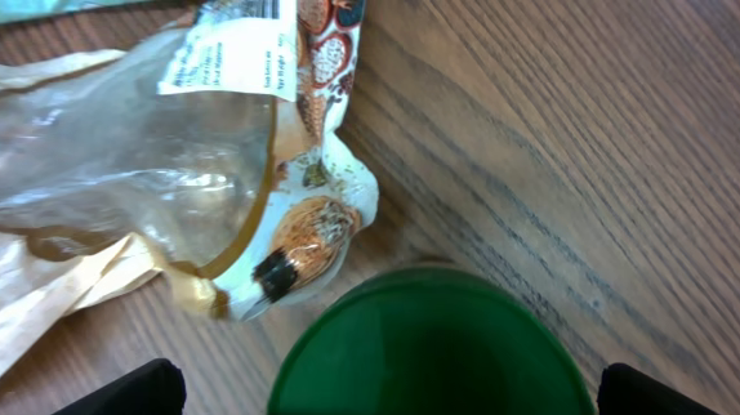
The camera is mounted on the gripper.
Which one, up or down in the camera frame, makes the tool point straight at the white barcode label at (x=236, y=57)? Go up to aim at the white barcode label at (x=236, y=57).
